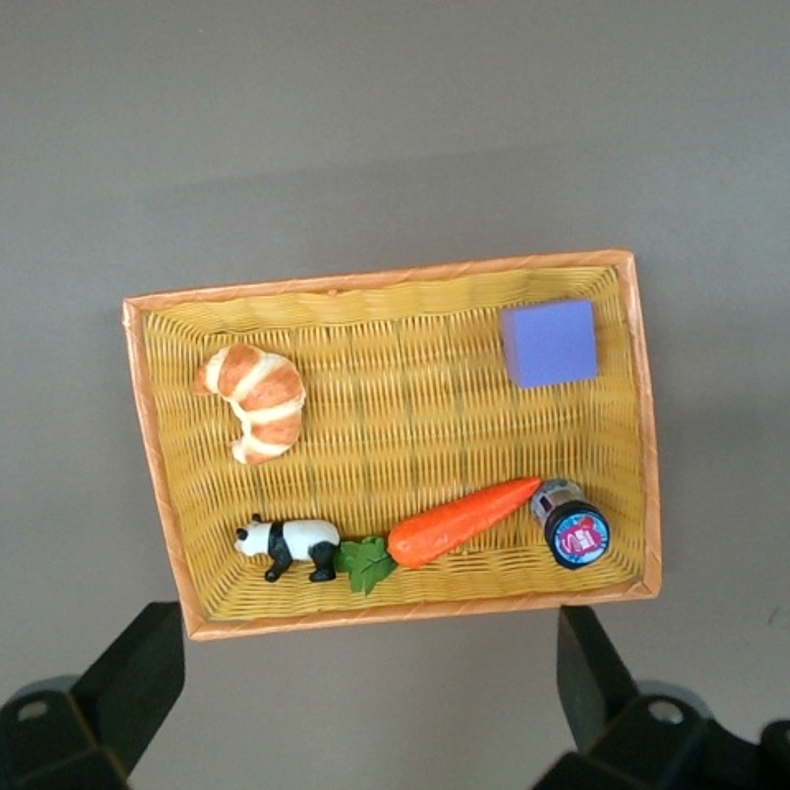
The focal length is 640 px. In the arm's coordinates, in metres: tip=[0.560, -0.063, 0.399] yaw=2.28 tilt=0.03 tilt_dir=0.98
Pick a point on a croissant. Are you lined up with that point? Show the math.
Croissant: pixel (260, 382)
Spot straight below the gripper: (395, 421)
Offset right in the image ≈ -0.106 m
Offset up in the image ≈ 0.039 m
Image right, in the arm's axes = (cos(yaw), sin(yaw)) = (cos(2.28), sin(2.28)) = (-0.651, 0.759)
Image up, in the arm's axes = (-sin(yaw), cos(yaw)) = (-0.759, -0.651)
Move = offset right × image right + offset up × image up = -0.106 × (-0.651, 0.759) + 0.039 × (-0.759, -0.651) = (0.039, -0.106) m
New position = tip + move = (0.560, -0.063) + (0.039, -0.106) = (0.599, -0.169) m
Length of the move = √(0.039² + (-0.106)²) = 0.113 m
Lined up (within 0.02 m)? 0.113 ≥ 0.02, so no
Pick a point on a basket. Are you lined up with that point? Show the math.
Basket: pixel (417, 420)
Spot straight below the gripper: (395, 421)
Offset right in the image ≈ 0.019 m
Offset up in the image ≈ 0.001 m
Image right, in the arm's axes = (cos(yaw), sin(yaw)) = (cos(2.28), sin(2.28)) = (-0.651, 0.759)
Image up, in the arm's axes = (-sin(yaw), cos(yaw)) = (-0.759, -0.651)
Move = offset right × image right + offset up × image up = 0.019 × (-0.651, 0.759) + 0.001 × (-0.759, -0.651) = (-0.013, 0.014) m
New position = tip + move = (0.560, -0.063) + (-0.013, 0.014) = (0.547, -0.049) m
Length of the move = √((-0.013)² + 0.014²) = 0.019 m
Lined up (within 0.02 m)? 0.019 < 0.02, so yes
